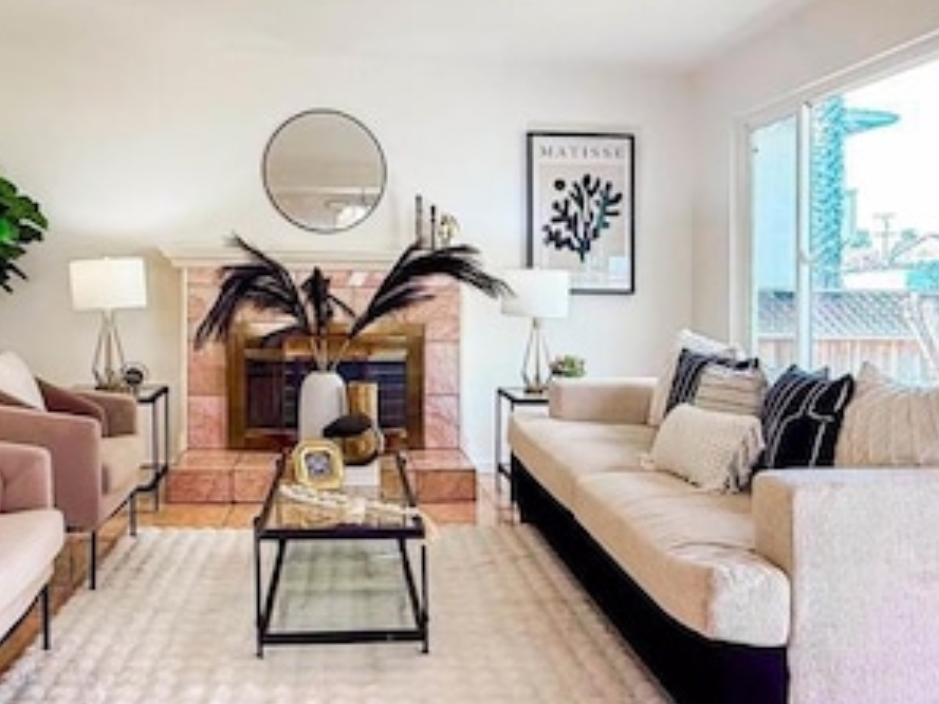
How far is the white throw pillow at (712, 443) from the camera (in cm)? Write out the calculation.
Opposite edges: (652, 439), (759, 458)
True size ≈ 35.5 cm
Size in the image = √((759 - 652)² + (458 - 439)²) = 109 px
Focal length ≈ 920 px
Depth = focal length × true size / size in the image = 920 × 35.5 / 109 = 299.6 cm
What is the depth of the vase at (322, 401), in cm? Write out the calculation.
Opposite edges: (321, 370), (321, 438)
True size ≈ 27.6 cm
Size in the image = 438 - 370 = 68 px
Depth = focal length × true size / size in the image = 920 × 27.6 / 68 = 373.4 cm
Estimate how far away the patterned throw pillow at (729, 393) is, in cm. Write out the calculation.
Opposite edges: (697, 384), (765, 394)
True size ≈ 25.0 cm
Size in the image = √((765 - 697)² + (394 - 384)²) = 69 px
Depth = focal length × true size / size in the image = 920 × 25.0 / 69 = 333.3 cm
